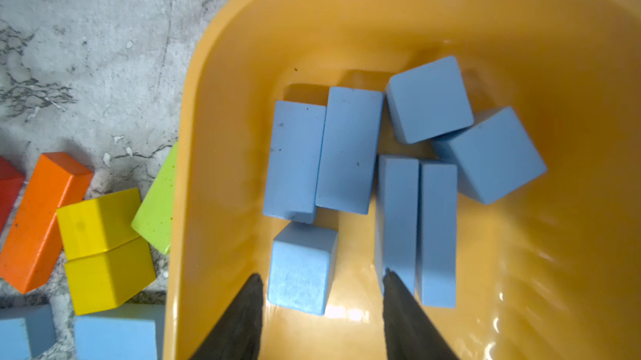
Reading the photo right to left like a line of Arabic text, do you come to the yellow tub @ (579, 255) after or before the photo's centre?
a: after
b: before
b
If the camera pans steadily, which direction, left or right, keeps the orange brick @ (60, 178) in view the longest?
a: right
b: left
b
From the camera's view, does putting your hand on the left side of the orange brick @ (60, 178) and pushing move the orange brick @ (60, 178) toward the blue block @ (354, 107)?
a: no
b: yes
b
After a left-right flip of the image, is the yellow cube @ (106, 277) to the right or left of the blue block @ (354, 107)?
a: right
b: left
a
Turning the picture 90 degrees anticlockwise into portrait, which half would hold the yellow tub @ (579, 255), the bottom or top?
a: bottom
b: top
b
